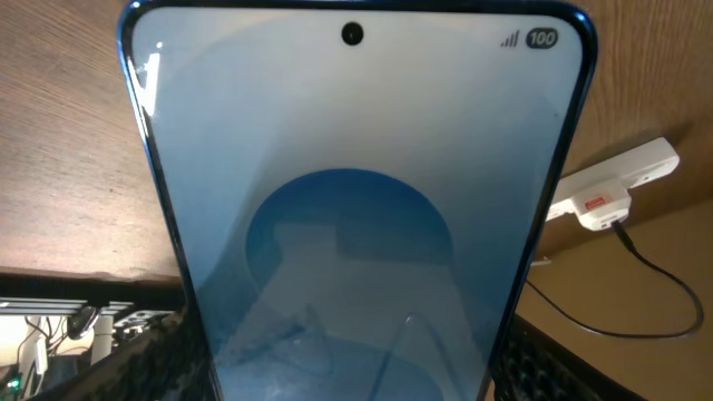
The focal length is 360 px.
### Looking at this photo, would you say the spot at pixel (x=697, y=116) is nearer to the camera than the spot at pixel (x=211, y=219)?
Nope.

### which one closer to camera, the spot at pixel (x=44, y=315) or the spot at pixel (x=534, y=189)?
The spot at pixel (x=534, y=189).

### What's the range from the camera to the spot at pixel (x=231, y=189), in inches?
About 3.0 inches.

### Distance, the spot at pixel (x=543, y=131) to the spot at pixel (x=44, y=315), in inches?
About 19.1 inches.

### Camera-to-spot at pixel (x=543, y=131) range, in inches?
About 2.6 inches.

